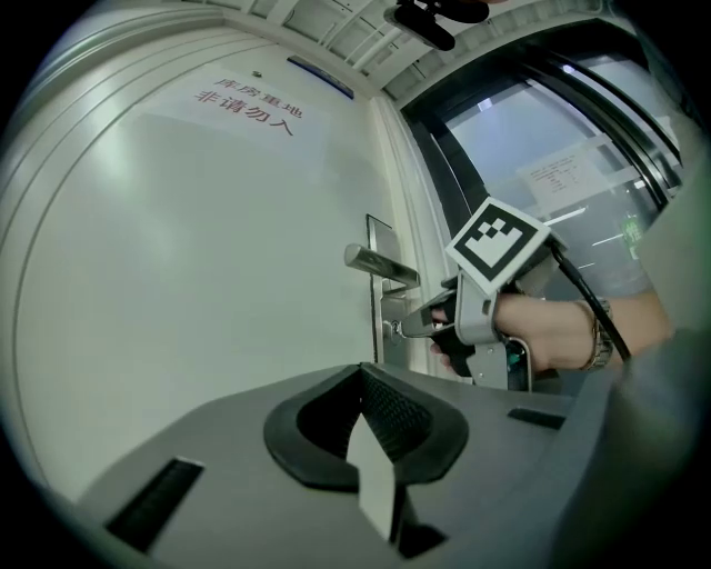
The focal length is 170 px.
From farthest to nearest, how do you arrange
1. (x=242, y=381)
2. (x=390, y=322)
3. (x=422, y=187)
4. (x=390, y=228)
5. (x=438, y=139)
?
1. (x=438, y=139)
2. (x=422, y=187)
3. (x=390, y=228)
4. (x=390, y=322)
5. (x=242, y=381)

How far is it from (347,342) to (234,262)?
5.96 inches

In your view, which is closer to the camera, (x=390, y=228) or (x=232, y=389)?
(x=232, y=389)

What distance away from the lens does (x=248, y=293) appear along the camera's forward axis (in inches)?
5.52

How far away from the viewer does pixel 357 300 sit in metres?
0.226

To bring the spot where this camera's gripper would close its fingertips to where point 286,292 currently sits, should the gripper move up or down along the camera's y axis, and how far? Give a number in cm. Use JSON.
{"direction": "up", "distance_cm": 4.4}

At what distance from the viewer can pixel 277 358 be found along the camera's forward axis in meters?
0.143

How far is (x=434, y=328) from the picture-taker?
0.155 meters

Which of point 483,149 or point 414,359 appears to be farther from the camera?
point 483,149

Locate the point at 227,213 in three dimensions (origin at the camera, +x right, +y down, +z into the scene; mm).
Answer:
(-131, -71, 138)

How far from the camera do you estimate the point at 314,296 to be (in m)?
0.187

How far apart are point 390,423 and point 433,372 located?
229mm

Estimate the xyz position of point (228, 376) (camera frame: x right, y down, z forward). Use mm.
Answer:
(-108, 78, 110)

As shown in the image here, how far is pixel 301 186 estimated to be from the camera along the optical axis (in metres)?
0.208

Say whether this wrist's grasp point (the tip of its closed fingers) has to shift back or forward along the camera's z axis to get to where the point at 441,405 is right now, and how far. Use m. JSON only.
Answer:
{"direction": "back", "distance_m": 0.053}

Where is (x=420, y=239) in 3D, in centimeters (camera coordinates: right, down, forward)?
(13.0, -9.2, 32.9)

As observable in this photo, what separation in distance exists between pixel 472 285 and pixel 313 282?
0.158m

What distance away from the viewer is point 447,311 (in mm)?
145

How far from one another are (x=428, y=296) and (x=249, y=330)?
278mm

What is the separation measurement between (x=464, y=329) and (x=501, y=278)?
0.045 m

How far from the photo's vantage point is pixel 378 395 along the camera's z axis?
83 millimetres

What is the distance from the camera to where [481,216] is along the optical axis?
11.5 centimetres

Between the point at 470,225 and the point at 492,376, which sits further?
the point at 470,225

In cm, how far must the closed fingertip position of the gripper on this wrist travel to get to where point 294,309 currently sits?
9.7

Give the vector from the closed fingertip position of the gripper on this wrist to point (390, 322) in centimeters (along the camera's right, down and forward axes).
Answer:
(4.2, 0.5, 13.6)

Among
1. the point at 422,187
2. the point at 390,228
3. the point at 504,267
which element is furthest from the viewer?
the point at 422,187

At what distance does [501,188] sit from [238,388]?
0.912 meters
